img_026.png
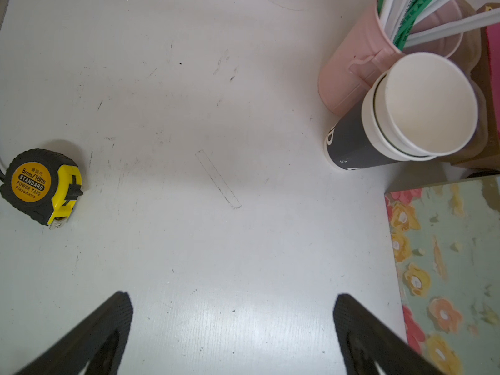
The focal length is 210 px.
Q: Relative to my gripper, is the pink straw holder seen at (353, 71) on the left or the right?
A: right
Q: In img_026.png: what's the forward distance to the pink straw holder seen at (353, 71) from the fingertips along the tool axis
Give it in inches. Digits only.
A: 8.2
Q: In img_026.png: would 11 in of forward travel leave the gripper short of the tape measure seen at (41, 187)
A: No.
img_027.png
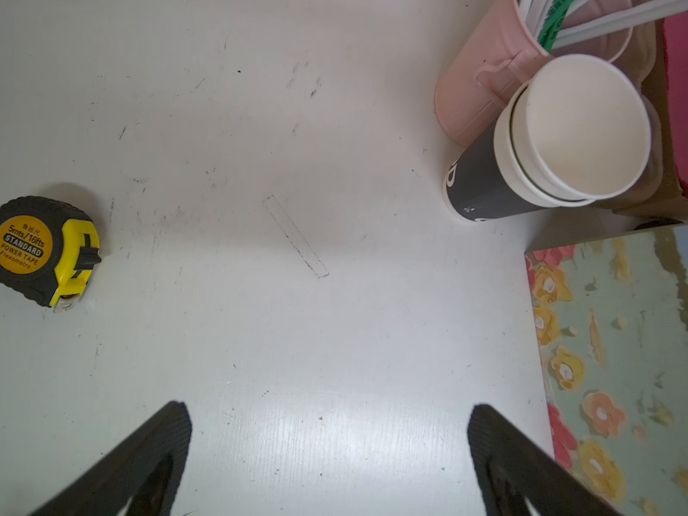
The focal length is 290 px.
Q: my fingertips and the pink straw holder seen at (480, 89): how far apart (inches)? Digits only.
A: 10.5
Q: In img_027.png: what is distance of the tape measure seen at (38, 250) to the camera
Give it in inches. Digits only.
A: 8.5
